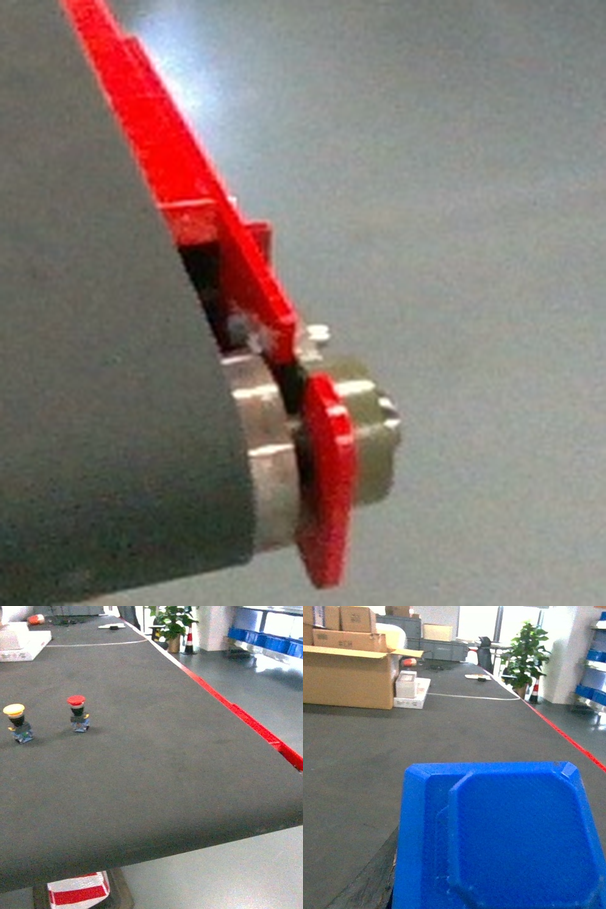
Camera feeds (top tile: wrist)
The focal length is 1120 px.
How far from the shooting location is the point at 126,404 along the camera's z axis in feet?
1.45

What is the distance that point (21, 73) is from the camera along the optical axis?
690mm

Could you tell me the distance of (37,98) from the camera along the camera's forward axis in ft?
2.17

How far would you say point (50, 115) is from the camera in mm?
641

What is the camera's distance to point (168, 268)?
517 millimetres
